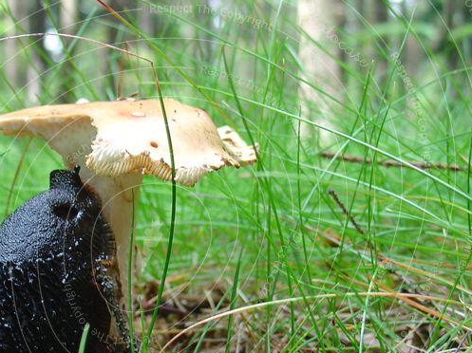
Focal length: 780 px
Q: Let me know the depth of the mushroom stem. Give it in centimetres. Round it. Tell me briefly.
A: Looks like 25 cm.
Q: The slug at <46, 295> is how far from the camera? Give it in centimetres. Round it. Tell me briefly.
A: Somewhere near 22 cm.
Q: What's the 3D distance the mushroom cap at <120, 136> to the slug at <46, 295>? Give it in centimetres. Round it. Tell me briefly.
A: The distance is about 5 cm.
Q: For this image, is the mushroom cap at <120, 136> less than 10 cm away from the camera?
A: No.
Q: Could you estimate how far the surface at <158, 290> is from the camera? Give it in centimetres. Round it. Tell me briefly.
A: I'd estimate 31 cm.
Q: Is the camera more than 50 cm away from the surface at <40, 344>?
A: No.
